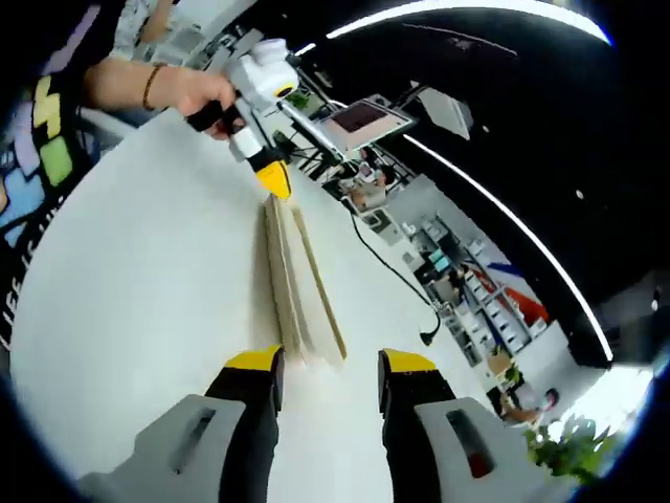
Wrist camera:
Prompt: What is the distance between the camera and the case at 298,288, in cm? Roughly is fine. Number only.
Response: 18

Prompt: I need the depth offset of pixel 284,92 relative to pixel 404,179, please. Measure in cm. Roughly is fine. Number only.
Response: -527

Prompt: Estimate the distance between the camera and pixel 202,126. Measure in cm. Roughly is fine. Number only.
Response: 21

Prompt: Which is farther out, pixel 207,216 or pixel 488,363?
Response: pixel 488,363

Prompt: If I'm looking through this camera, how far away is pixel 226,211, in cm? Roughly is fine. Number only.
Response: 21

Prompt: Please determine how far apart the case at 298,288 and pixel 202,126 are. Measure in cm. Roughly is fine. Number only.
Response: 23

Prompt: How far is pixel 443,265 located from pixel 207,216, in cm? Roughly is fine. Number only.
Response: 389

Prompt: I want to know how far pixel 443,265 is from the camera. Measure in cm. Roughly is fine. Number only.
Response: 348

